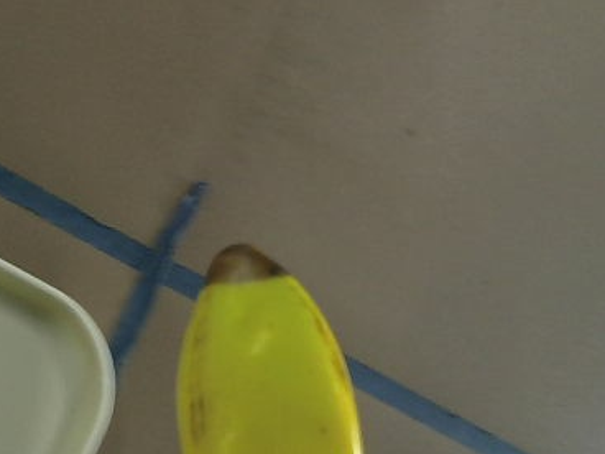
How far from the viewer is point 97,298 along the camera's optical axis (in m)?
0.28

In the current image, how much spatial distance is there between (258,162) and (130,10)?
0.263 ft

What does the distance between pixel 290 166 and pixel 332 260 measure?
0.143ft

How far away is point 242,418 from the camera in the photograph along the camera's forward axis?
12.0cm

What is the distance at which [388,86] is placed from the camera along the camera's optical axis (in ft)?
1.16

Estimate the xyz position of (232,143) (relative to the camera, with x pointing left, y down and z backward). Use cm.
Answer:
(2.9, -3.4, -31.3)

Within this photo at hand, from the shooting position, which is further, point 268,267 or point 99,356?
point 99,356

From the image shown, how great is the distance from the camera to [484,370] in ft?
1.16

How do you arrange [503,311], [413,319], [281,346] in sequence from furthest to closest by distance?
[503,311]
[413,319]
[281,346]

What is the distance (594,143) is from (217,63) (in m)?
0.21

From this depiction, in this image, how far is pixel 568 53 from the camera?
1.354 ft

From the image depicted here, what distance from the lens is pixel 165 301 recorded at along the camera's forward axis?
11.34 inches

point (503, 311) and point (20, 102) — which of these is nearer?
point (20, 102)

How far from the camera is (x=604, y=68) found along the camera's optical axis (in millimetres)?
424

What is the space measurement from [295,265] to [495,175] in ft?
0.39

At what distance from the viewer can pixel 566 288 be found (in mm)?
385

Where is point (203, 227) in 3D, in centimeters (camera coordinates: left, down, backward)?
(3.9, 0.0, -30.0)

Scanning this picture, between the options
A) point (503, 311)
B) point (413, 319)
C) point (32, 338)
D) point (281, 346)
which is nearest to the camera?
point (281, 346)

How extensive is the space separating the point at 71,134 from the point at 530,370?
232 millimetres

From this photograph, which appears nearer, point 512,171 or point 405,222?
point 405,222

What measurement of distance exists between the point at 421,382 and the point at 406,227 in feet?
0.22

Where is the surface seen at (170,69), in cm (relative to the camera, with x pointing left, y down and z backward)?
(5.3, -6.4, -30.5)

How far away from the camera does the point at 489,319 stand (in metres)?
0.36
